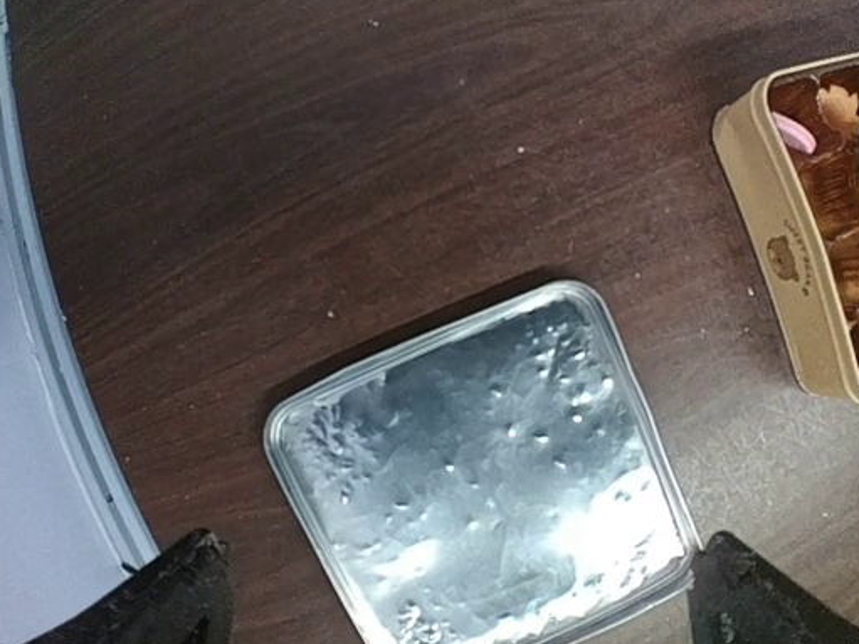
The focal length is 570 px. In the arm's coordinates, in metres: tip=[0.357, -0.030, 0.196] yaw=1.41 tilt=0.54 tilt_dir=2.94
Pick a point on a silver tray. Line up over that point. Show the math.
Silver tray: pixel (476, 476)
Where the gripper would land: (451, 429)
Error right in the picture: about 0.012 m
Error up in the picture: about -0.025 m
Picture right, in the arm's axes = (cos(yaw), sin(yaw)) = (cos(1.41), sin(1.41)) = (0.160, 0.987)
Picture up, in the arm's axes = (-sin(yaw), cos(yaw)) = (-0.987, 0.160)
Move = error right * picture right + error up * picture up = 0.012 * (0.160, 0.987) + (-0.025) * (-0.987, 0.160) = (0.027, 0.008) m
Target = tip + move = (0.357, -0.030) + (0.027, 0.008) = (0.384, -0.022) m
Distance to move = sqrt(0.027^2 + 0.008^2) = 0.028 m
Lined up already (within 0.02 m)? 0.028 >= 0.02, so no
